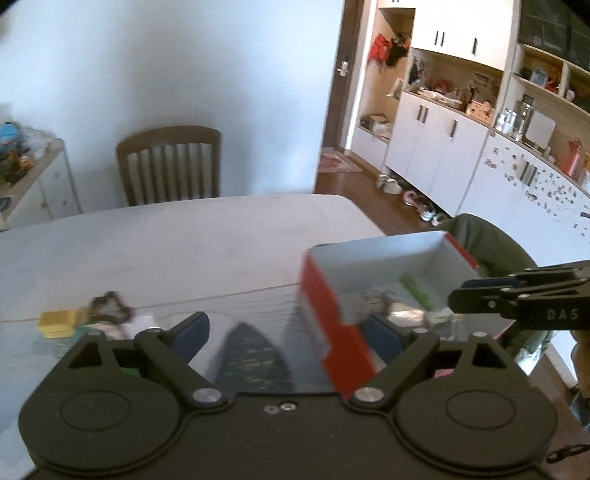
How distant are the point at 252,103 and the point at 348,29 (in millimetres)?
2190

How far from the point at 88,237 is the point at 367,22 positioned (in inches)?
123.65

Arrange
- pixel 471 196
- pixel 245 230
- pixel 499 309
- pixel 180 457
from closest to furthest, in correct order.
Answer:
1. pixel 180 457
2. pixel 499 309
3. pixel 245 230
4. pixel 471 196

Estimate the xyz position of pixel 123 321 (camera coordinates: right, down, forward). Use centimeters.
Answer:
(-24.5, 10.2, 34.2)

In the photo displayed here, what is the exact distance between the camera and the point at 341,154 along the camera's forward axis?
305.2 centimetres

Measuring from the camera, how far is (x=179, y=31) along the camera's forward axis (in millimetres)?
775

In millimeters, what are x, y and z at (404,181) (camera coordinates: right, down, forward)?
(1106, -685, 2453)

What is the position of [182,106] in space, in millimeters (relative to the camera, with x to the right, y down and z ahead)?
(-466, -630, 1008)

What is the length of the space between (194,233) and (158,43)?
91.4 centimetres

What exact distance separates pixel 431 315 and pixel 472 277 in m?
0.113

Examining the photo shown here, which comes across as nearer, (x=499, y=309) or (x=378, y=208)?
(x=499, y=309)

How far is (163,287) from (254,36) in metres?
1.091

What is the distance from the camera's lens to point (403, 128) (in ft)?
7.215

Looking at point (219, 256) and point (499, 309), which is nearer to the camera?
point (499, 309)

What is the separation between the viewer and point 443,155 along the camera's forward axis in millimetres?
1866

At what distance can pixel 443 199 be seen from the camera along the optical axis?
1.978m

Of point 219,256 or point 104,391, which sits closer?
point 104,391

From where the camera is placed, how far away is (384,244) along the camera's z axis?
16.03 inches

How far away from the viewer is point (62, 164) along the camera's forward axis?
853 millimetres

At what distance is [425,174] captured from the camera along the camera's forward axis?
2.106 metres

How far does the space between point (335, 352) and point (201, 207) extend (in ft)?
1.441

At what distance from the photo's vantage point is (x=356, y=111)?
2746 millimetres

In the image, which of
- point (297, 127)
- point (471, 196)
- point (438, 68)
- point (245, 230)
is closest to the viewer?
point (245, 230)
